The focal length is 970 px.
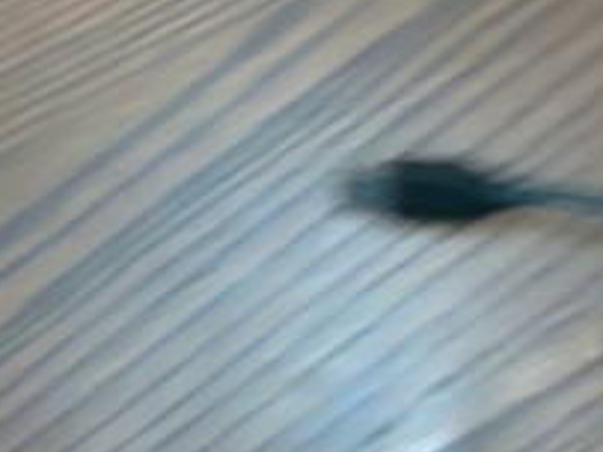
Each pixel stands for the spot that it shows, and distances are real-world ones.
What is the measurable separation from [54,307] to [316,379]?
71 millimetres

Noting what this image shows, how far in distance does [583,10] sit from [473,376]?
11.3cm

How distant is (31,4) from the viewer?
0.919 ft

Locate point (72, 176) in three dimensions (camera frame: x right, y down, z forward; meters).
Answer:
(-0.063, -0.014, 0.266)

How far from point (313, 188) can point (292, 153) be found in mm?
12

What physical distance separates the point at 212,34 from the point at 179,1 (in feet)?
0.048

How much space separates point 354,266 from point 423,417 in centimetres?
4.3

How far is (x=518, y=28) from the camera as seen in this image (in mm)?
280

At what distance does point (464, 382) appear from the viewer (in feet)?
0.827

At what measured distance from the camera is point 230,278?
10.18 inches

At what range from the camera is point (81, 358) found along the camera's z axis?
0.829ft

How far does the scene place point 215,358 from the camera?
25.3 cm

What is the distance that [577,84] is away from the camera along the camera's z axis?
10.84 inches

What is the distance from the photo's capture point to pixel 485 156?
0.882ft

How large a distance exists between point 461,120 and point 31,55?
0.125 m

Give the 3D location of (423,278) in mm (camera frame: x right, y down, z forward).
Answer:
(32, 14, 259)

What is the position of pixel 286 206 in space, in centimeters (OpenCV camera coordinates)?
(-0.4, -0.6, 26.4)

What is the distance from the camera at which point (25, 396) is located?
0.250m
